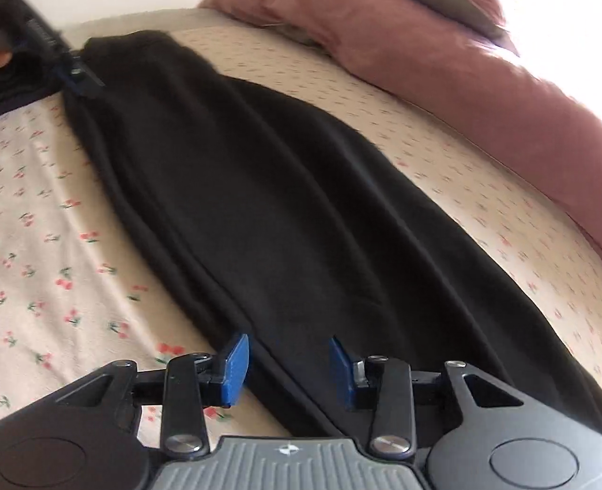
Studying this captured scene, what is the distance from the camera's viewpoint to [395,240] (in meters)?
0.262

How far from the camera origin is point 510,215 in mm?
397

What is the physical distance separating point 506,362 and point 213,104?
14.69 inches

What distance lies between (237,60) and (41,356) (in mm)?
528

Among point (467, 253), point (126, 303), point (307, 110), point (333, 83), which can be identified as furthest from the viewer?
point (333, 83)

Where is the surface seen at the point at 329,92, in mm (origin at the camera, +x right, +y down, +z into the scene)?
(44, -234, 505)

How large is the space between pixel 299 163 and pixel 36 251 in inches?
9.42

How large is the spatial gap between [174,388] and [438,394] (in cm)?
6.7

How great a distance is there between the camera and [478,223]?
0.362 metres

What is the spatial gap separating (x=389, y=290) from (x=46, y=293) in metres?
0.235

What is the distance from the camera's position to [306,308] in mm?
225

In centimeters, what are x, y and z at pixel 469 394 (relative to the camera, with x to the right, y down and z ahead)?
(4.0, 3.4, 7.1)

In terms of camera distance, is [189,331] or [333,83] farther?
[333,83]

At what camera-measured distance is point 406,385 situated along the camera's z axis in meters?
0.079

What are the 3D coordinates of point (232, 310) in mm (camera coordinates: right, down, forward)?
(-41, 39, 206)

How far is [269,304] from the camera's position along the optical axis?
0.220 meters

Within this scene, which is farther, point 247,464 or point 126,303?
point 126,303

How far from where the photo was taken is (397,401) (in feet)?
0.233

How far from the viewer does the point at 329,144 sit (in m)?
0.322

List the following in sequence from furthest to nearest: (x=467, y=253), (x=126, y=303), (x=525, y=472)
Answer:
(x=467, y=253), (x=126, y=303), (x=525, y=472)

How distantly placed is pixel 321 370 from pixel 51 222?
22.2 centimetres

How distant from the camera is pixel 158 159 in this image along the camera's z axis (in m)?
0.288

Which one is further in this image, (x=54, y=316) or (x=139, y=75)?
(x=139, y=75)
